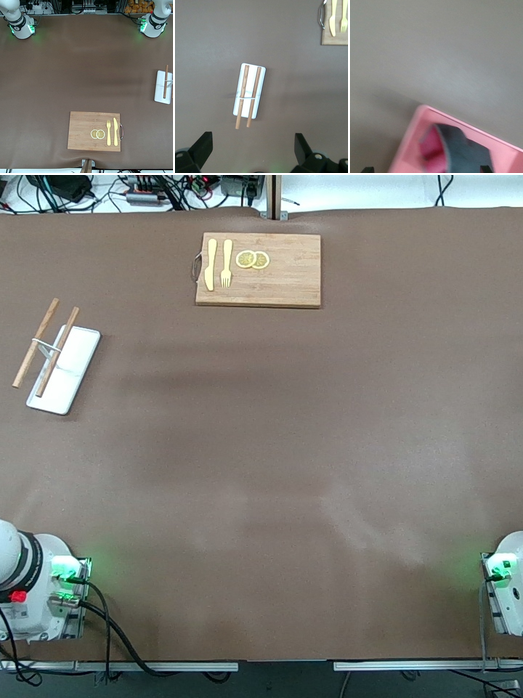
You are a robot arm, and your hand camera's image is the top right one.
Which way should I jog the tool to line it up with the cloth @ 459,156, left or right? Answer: right
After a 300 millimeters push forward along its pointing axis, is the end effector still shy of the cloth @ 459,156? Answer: no
